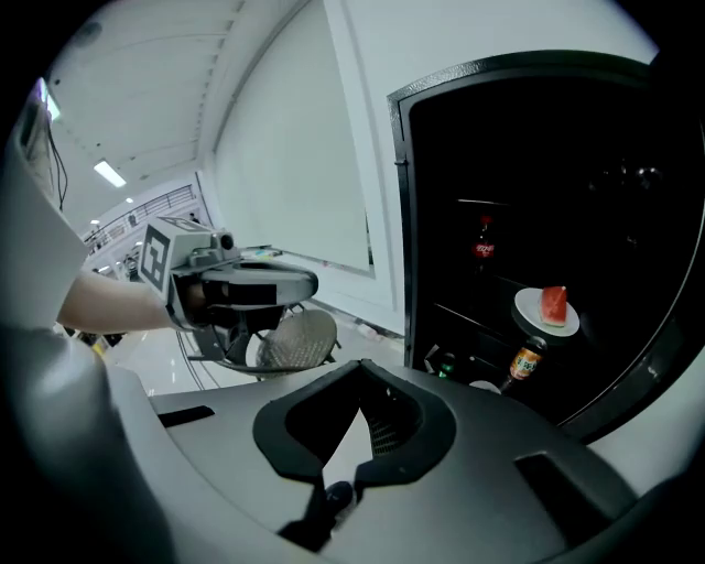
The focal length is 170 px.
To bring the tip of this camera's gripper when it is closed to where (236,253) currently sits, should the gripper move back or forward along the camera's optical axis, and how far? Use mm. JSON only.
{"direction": "forward", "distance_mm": 59}

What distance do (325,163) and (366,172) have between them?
362 mm

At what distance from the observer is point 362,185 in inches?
26.05

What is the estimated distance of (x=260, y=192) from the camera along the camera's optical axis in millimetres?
1370

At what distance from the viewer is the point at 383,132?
50.4 cm

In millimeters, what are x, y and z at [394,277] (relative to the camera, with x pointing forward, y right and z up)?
(844, 178, 30)

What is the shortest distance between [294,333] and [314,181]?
0.891m

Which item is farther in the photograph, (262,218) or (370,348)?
(262,218)

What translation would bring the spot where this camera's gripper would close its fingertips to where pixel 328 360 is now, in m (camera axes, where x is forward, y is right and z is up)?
(0.512, -0.117, -0.255)

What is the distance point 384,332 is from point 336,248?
0.656 m

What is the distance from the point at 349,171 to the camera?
744mm

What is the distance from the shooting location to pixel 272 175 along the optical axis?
1.162 m

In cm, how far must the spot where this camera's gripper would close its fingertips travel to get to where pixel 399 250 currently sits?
70.1

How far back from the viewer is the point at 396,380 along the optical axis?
2.97 inches

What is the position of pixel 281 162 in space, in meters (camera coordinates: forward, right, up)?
(1.037, -0.599, 0.918)

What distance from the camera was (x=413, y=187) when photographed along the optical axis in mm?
216

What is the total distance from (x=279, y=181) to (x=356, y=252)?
0.898 m

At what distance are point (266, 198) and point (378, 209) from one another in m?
1.281

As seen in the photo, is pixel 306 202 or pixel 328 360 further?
pixel 306 202

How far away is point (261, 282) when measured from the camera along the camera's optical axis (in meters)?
0.120

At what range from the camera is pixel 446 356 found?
1.673 feet

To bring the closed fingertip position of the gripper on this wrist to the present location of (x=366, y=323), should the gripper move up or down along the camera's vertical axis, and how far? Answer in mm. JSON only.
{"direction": "down", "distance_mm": 240}

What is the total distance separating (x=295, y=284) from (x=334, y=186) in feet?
2.974

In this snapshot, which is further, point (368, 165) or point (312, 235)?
point (312, 235)

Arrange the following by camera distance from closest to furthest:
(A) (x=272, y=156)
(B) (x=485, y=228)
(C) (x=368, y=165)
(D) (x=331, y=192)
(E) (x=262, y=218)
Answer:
(B) (x=485, y=228), (C) (x=368, y=165), (D) (x=331, y=192), (A) (x=272, y=156), (E) (x=262, y=218)

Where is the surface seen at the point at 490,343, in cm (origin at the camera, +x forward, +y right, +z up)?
(47.6, 45.5, -21.0)

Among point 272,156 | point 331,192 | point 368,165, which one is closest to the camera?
point 368,165
